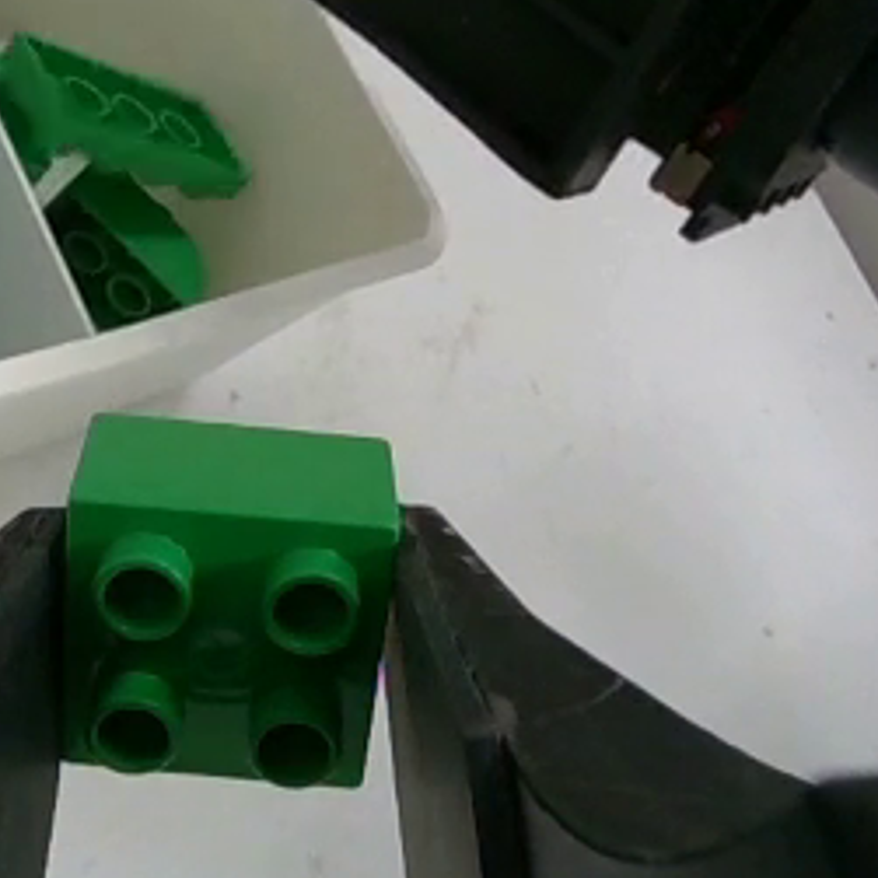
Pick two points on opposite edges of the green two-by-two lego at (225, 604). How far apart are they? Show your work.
True span ≈ 3.5 cm
Opposite edges: (208, 773), (243, 428)
Apparent span = √((243 - 208)² + (773 - 428)²) = 347 px
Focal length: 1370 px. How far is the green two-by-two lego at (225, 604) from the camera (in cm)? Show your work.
Distance from the camera = focal length · true span / apparent span = 1370 · 3.5 / 347 = 13.8 cm
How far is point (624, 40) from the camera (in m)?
0.219
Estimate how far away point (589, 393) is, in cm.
50.0
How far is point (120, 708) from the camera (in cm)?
13.0
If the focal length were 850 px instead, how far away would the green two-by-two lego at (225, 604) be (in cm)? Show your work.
Distance from the camera = focal length · true span / apparent span = 850 · 3.5 / 347 = 8.6 cm
